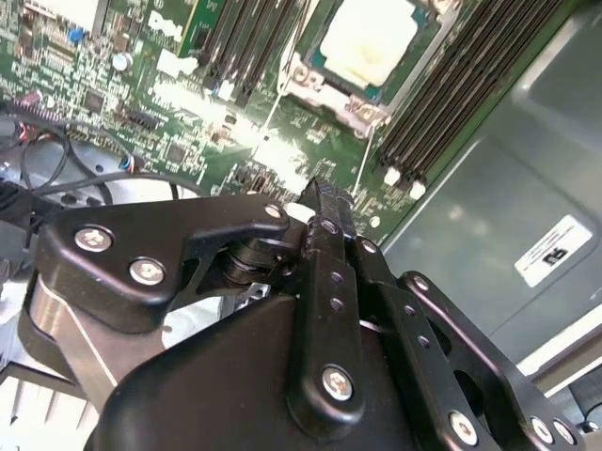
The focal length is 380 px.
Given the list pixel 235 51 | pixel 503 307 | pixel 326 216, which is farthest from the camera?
pixel 235 51

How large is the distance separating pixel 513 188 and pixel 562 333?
0.087 metres

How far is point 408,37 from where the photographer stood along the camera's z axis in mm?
204

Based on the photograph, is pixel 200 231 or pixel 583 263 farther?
pixel 583 263

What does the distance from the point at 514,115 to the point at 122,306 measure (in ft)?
0.745

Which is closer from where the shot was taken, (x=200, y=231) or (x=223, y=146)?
(x=200, y=231)

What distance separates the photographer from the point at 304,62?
0.705 feet

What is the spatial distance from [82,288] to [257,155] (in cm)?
19.5

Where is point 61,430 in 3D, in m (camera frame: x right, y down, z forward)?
(-0.323, 0.282, 0.502)

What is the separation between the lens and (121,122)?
0.241m

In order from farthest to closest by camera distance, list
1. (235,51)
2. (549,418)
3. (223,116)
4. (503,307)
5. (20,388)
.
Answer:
(20,388)
(223,116)
(235,51)
(503,307)
(549,418)

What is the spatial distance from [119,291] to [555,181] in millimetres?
181

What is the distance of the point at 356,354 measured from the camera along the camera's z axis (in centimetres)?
7.0

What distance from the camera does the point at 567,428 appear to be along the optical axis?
0.085 m

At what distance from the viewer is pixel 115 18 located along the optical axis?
20.9 centimetres

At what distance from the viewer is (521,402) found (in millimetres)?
86

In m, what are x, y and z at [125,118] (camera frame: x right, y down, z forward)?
(-0.112, -0.068, 0.240)

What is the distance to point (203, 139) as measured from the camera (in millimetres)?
246

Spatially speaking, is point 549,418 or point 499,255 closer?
point 549,418

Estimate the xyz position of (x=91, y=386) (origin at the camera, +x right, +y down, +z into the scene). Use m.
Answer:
(-0.035, 0.028, 0.063)

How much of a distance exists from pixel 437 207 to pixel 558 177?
0.268 feet

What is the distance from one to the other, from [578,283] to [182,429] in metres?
0.146

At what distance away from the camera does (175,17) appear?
0.685 feet
